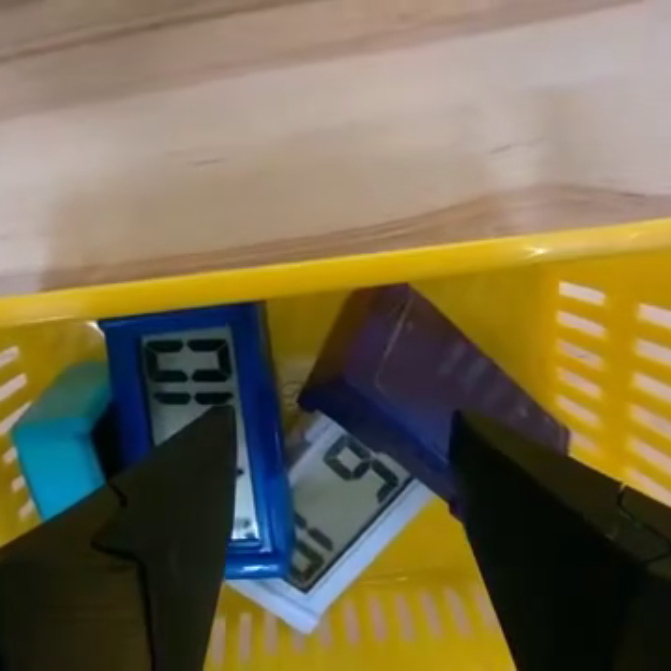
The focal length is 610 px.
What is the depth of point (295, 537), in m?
0.14
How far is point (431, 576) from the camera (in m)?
0.17
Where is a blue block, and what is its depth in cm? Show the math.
Location: (51, 431)
Endpoints: (11, 435), (91, 442)
Span in the image = √((91 − 11)² + (442 − 435)²) = 80 px
Physical span ≈ 1.6 cm
Depth = focal length × physical span / span in the image = 610 × 1.6 / 80 = 12.2 cm
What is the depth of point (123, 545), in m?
0.06
